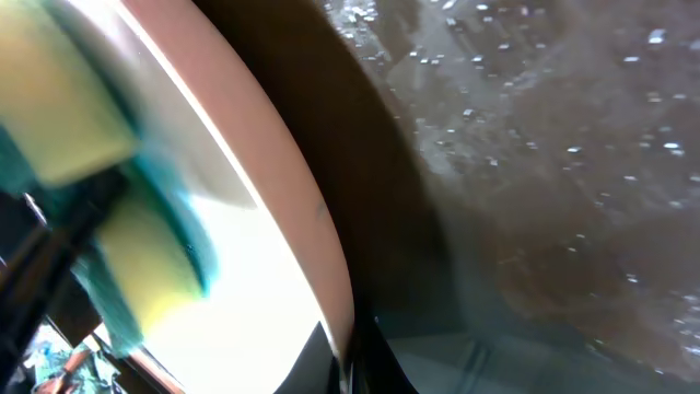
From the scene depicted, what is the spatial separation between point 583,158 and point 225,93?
5.7 cm

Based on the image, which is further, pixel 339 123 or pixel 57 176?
pixel 57 176

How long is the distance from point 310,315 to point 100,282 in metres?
0.081

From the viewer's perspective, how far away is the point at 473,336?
0.076 m

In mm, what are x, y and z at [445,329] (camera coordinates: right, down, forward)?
(22, 30, 79)

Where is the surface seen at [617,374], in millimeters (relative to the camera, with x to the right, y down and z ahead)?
(48, 32, 62)

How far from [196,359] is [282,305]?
0.382 ft

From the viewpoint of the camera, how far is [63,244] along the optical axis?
0.356 ft

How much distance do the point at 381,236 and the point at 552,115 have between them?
4.2 centimetres

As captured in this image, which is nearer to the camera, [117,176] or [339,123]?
[339,123]

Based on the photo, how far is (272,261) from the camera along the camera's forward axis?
0.336 feet

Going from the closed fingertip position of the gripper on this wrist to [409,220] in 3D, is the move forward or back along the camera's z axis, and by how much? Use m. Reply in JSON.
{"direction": "back", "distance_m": 0.023}

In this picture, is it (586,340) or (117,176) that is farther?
(117,176)

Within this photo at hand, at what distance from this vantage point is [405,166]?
66mm

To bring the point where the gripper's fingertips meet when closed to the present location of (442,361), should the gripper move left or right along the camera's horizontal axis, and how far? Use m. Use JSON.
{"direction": "right", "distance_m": 0.023}

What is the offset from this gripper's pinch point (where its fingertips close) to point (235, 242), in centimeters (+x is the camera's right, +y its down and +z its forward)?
(-3.4, -2.0, 1.5)

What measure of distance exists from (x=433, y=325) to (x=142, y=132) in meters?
0.099

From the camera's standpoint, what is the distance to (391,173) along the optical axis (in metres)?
0.068

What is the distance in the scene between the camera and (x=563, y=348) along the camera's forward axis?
6.5 centimetres

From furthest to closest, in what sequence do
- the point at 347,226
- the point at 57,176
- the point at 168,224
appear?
the point at 168,224, the point at 57,176, the point at 347,226

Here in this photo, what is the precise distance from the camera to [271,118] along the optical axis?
68mm

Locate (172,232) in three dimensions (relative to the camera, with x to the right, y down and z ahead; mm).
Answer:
(-64, 14, 130)

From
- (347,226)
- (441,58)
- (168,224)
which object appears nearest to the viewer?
(441,58)

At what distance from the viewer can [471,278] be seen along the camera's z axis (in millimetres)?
70

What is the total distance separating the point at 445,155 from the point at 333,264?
32 mm

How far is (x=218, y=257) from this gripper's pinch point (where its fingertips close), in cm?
5.4

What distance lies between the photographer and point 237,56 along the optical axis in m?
0.069
